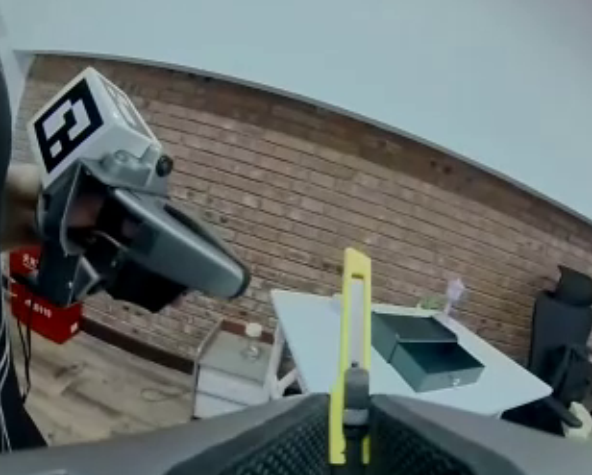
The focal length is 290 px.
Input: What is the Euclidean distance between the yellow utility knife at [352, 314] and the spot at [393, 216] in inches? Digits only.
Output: 46.2
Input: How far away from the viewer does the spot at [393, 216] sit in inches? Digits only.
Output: 48.0
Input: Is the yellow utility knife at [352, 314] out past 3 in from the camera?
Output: yep
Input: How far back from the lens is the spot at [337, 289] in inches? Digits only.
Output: 50.8
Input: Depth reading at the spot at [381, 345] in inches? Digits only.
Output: 27.3
